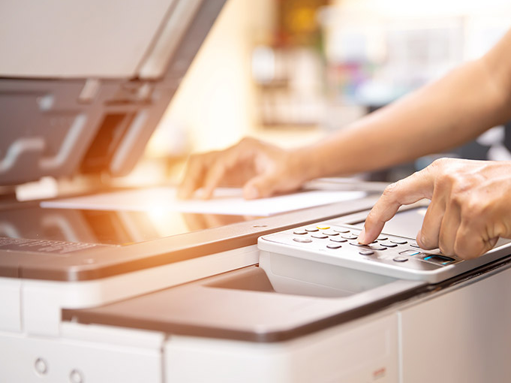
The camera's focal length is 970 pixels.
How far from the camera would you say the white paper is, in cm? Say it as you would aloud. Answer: Ninety-three centimetres.
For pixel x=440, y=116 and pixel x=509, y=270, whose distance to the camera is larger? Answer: Pixel x=440, y=116.
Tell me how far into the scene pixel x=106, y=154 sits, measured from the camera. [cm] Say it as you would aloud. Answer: One hundred ten centimetres.
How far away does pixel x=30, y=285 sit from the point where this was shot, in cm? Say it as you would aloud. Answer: Sixty-nine centimetres.
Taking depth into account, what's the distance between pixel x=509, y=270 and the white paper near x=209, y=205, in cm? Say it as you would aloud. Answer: Thirty centimetres.
